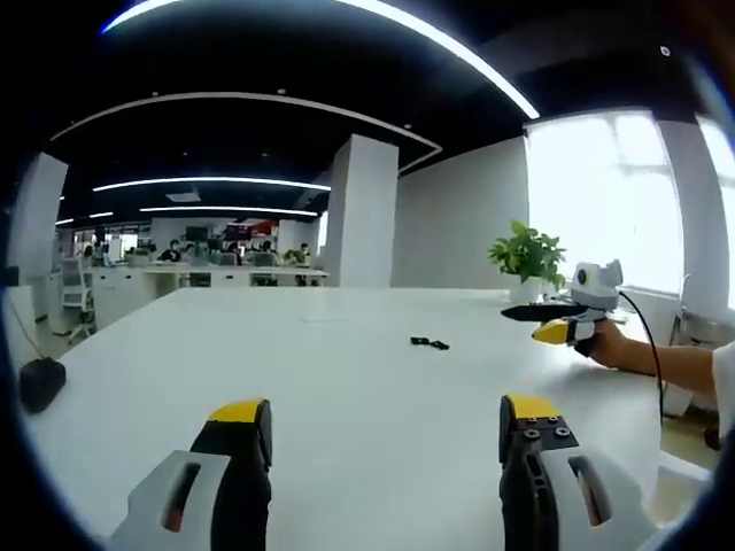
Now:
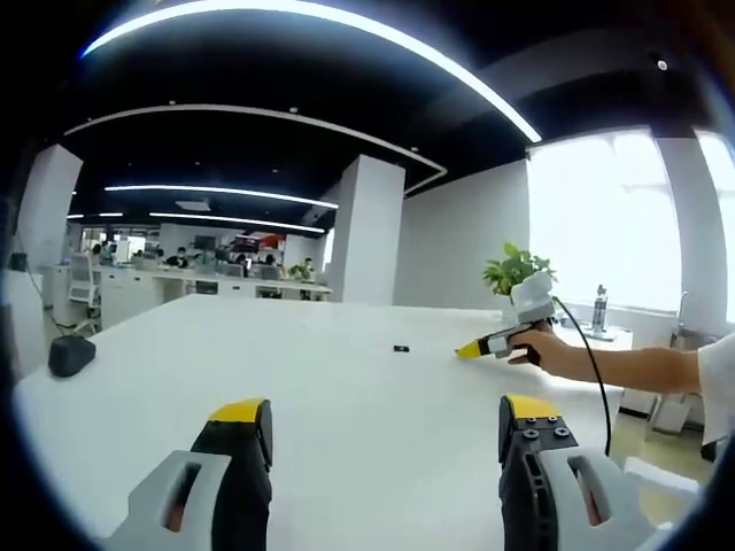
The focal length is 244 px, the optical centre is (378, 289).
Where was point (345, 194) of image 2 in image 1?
[337, 176]
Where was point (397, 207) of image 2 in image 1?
[392, 186]
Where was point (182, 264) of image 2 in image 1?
[175, 257]
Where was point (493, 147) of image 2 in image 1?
[490, 124]
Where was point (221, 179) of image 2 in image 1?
[210, 168]
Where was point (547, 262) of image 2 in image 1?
[556, 240]
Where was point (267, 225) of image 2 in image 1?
[259, 211]
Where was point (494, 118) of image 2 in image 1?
[492, 94]
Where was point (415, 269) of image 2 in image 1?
[412, 249]
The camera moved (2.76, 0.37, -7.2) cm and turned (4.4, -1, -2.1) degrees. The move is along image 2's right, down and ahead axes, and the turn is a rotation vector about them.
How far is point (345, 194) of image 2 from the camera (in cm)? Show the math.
Same point in image 1: (337, 176)
Lens distortion: too large to triangulate
Depth by eye ~ 321.4 cm
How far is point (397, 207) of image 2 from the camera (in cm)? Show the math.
Same point in image 1: (392, 186)
Lens distortion: small
Without the rotation = (392, 186) rotated by (-4.4, 1, 2.1) degrees = (399, 208)
Shift in x = 399 - 397 = 2 px, too small to triangulate
Depth by eye ~ 315.8 cm
